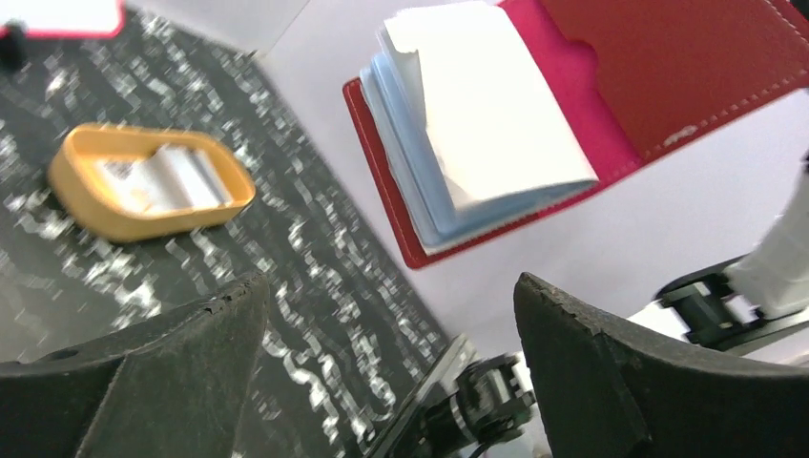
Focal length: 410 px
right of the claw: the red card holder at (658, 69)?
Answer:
Yes.
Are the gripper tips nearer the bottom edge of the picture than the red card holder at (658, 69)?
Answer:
Yes.
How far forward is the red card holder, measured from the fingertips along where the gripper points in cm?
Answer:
6.0
